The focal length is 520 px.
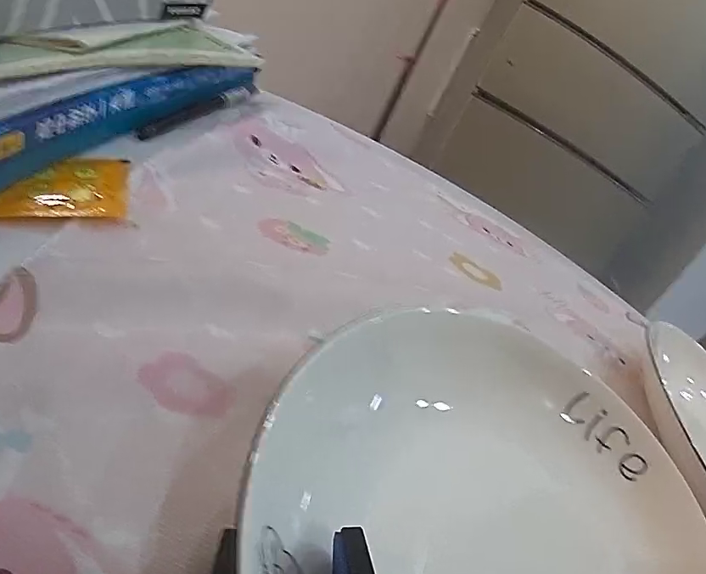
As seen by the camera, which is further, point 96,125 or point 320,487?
point 96,125

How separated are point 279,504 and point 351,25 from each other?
1.528 m

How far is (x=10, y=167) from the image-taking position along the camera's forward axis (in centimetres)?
17.9

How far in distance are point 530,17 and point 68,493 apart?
1148mm

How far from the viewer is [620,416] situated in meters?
0.201

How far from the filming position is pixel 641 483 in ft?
0.616

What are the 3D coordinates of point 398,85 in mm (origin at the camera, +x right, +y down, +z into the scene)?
(133, -557, 1355)

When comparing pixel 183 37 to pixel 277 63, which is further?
pixel 277 63

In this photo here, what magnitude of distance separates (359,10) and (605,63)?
2.340 feet

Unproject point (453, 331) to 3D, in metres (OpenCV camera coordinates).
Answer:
(0.036, 0.015, 0.183)

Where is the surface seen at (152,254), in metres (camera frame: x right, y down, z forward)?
(-0.076, -0.015, 0.191)

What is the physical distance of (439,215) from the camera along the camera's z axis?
345 millimetres

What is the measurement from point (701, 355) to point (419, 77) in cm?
114.4

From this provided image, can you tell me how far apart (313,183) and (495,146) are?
0.928m

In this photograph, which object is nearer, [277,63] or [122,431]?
[122,431]

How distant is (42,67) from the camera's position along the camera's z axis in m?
0.195

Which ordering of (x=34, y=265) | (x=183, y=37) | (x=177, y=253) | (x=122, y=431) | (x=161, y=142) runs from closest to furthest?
(x=122, y=431) < (x=34, y=265) < (x=177, y=253) < (x=161, y=142) < (x=183, y=37)

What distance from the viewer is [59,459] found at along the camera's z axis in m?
0.114

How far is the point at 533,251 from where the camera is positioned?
1.258ft

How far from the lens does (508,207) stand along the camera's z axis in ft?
3.912

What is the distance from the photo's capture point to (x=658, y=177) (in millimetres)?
1082

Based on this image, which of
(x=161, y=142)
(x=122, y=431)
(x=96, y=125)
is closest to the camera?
(x=122, y=431)

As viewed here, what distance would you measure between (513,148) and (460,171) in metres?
0.137
